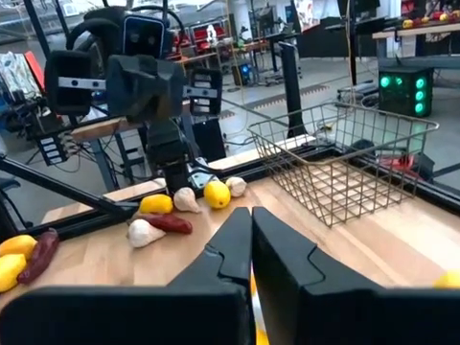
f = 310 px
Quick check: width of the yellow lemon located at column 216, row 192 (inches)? 2.0 inches.
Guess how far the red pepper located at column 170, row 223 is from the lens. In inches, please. 22.6 inches.
